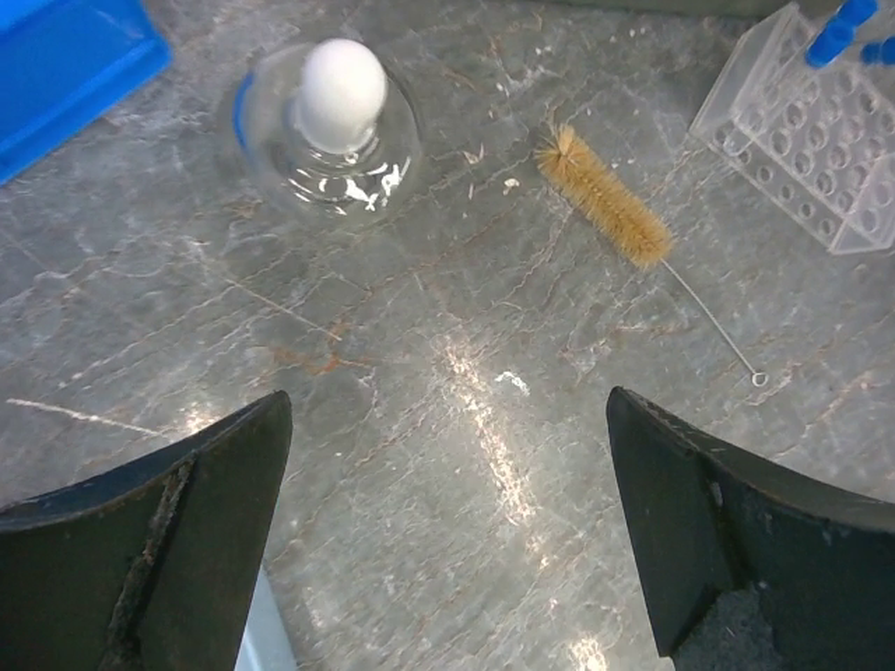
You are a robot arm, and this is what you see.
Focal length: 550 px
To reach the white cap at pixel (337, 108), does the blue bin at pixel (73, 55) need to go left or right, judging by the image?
Right.
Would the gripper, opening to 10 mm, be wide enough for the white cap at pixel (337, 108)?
No.
